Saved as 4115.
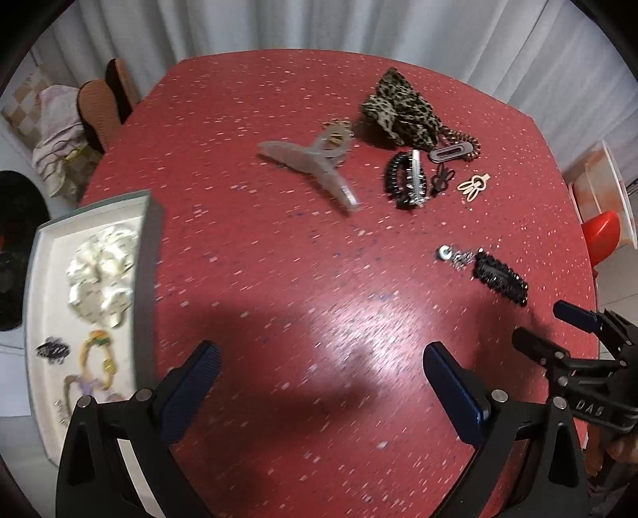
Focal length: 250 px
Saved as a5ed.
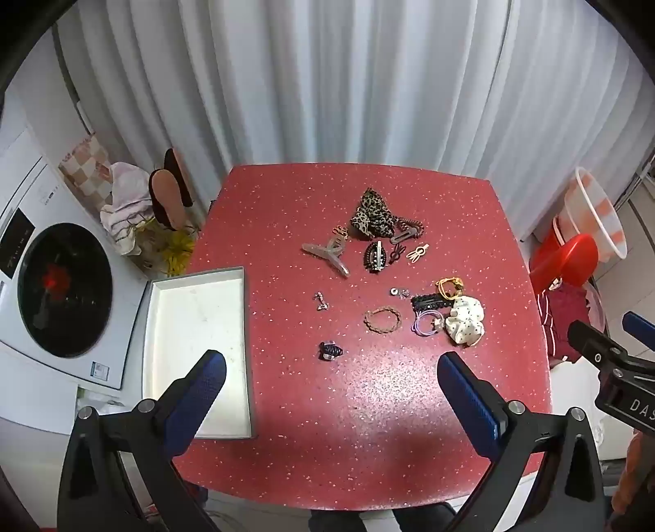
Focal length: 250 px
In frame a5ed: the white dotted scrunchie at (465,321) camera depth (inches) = 14.6
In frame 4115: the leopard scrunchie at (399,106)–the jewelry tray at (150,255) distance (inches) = 10.7
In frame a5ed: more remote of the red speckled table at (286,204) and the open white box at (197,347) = red speckled table
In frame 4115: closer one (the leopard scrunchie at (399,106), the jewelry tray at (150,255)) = jewelry tray
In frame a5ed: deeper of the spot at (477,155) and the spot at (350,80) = spot at (477,155)
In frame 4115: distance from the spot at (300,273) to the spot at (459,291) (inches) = 5.3
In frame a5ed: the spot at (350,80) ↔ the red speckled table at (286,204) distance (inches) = 16.3
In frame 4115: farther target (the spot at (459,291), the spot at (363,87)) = spot at (363,87)
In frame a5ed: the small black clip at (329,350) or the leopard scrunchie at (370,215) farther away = leopard scrunchie
